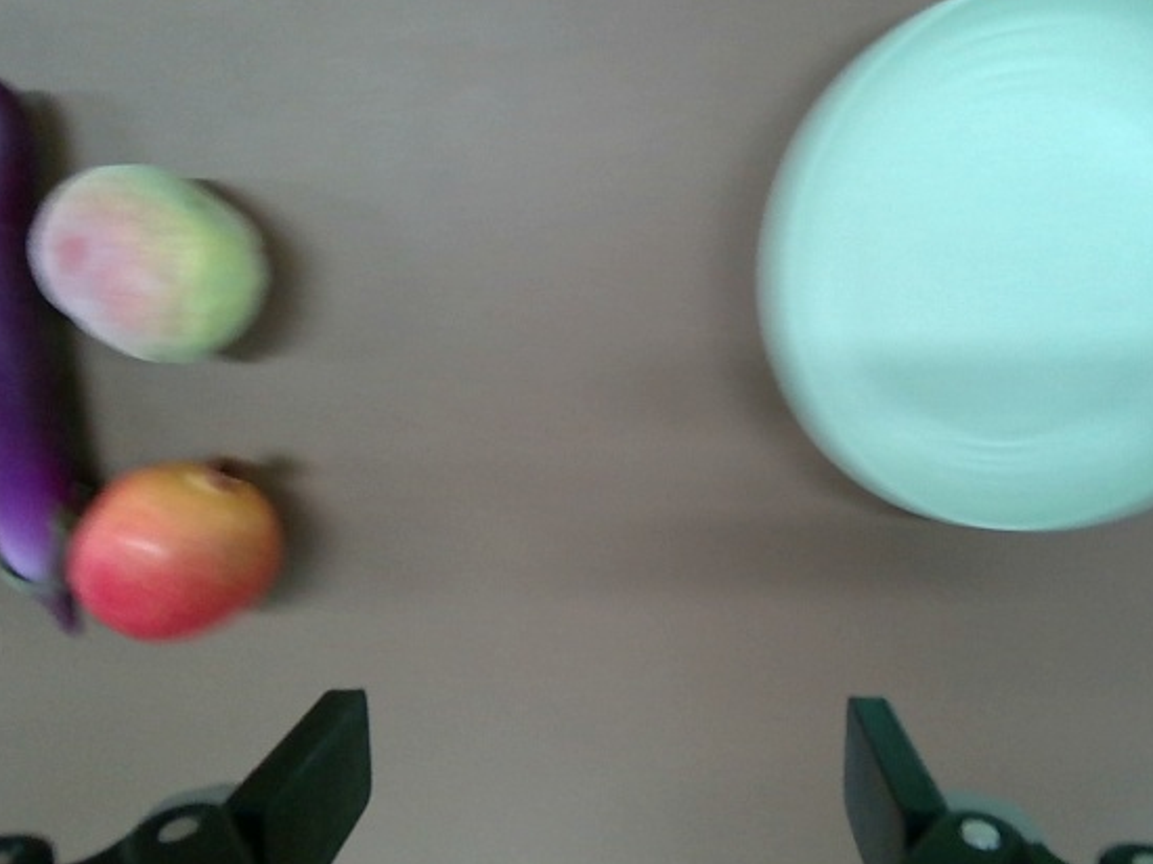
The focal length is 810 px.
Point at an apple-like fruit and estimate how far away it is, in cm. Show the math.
Pixel: (179, 548)
Edges: (134, 469), (212, 625)
Size in pixels = √((212 - 134)² + (625 - 469)²) = 174 px
Real size ≈ 7.0 cm
Depth = focal length × real size / size in pixels = 810 × 7.0 / 174 = 32.6 cm
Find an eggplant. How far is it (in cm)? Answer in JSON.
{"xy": [24, 351], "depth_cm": 34.9}
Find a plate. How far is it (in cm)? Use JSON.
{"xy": [1051, 248], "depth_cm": 34.4}
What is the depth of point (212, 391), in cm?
37.3
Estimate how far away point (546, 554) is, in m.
0.38
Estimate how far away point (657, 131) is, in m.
0.34
